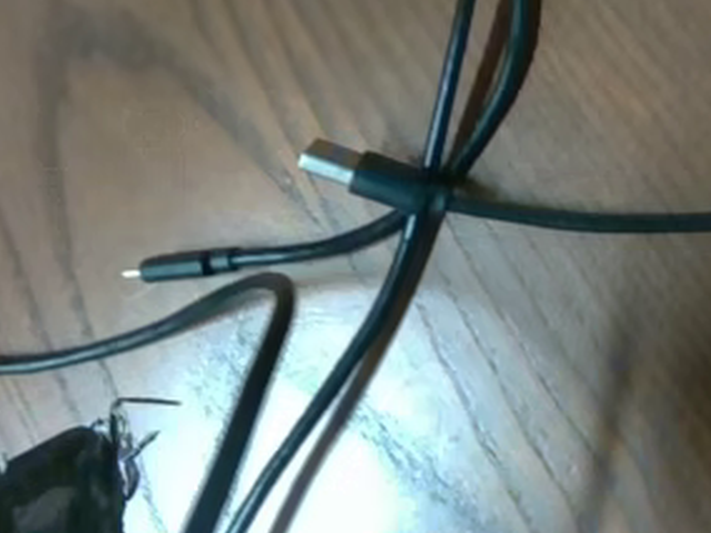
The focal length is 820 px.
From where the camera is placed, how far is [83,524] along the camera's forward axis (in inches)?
3.65

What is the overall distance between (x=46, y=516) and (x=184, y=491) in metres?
0.148

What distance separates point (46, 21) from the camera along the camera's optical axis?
257 millimetres

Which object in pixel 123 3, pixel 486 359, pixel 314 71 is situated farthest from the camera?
pixel 123 3

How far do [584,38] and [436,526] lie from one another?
12.8 centimetres

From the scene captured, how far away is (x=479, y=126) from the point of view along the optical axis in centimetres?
20.5

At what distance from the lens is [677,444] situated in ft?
0.601

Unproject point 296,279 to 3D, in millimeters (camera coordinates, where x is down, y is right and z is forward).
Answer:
(3, -14, 222)

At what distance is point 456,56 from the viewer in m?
0.205

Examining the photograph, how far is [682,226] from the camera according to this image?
18.6 cm

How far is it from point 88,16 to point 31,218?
61mm

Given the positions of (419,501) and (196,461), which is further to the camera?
(196,461)

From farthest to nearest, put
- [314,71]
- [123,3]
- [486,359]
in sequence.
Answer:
1. [123,3]
2. [314,71]
3. [486,359]

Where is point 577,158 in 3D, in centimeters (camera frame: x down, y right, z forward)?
(-2.7, 5.5, 19.6)

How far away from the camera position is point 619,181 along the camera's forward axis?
19.2 cm

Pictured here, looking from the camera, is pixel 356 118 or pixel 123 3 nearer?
pixel 356 118

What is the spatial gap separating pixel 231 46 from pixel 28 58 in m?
0.066

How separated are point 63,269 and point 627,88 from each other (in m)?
0.164

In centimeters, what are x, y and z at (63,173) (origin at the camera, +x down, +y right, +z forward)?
(-2.7, -8.1, 25.0)

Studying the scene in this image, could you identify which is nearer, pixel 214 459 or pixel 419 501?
pixel 419 501

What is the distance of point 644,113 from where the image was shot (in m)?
0.191

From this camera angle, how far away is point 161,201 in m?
0.238

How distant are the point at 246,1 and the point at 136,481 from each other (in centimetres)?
13.4
